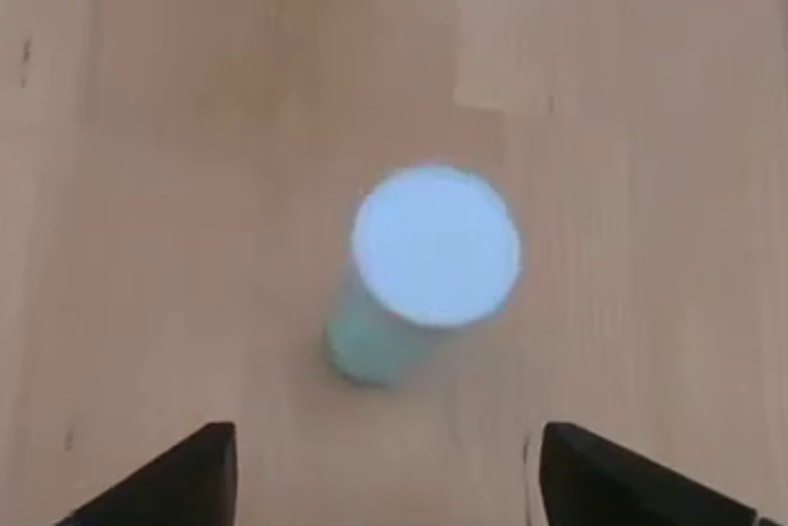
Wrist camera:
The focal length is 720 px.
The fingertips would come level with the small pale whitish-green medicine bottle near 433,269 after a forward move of 0.015m.
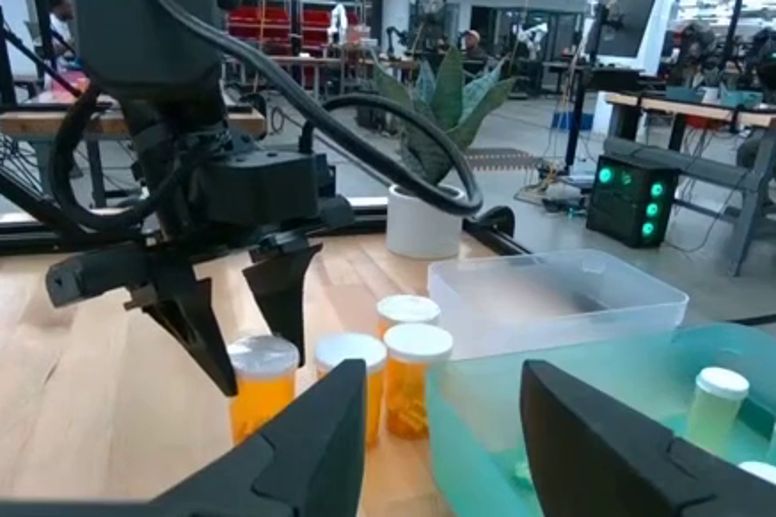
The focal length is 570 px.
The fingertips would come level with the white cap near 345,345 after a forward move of 0.242m.
